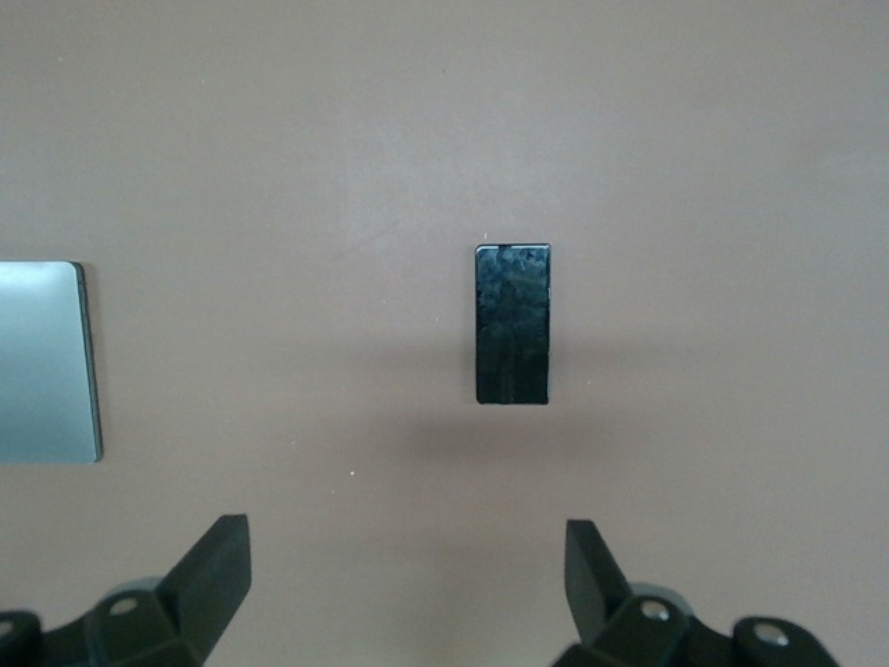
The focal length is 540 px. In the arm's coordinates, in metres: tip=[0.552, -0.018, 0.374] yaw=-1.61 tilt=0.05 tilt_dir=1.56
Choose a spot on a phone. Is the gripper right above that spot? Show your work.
Phone: pixel (513, 324)
Going straight down, the gripper lands at: (452, 351)
Error right in the picture ≈ 0.059 m
Error up in the picture ≈ 0.026 m
Picture right, in the arm's axes = (cos(yaw), sin(yaw)) = (cos(-1.61), sin(-1.61)) = (-0.039, -0.999)
Picture up, in the arm's axes = (-sin(yaw), cos(yaw)) = (0.999, -0.039)
Move = error right × picture right + error up × picture up = 0.059 × (-0.039, -0.999) + 0.026 × (0.999, -0.039) = (0.024, -0.060) m
Target = tip + move = (0.552, -0.018) + (0.024, -0.060) = (0.576, -0.078) m
Length of the move = √(0.024² + (-0.060)²) = 0.065 m
Lined up (within 0.02 m)? 0.065 ≥ 0.02, so no
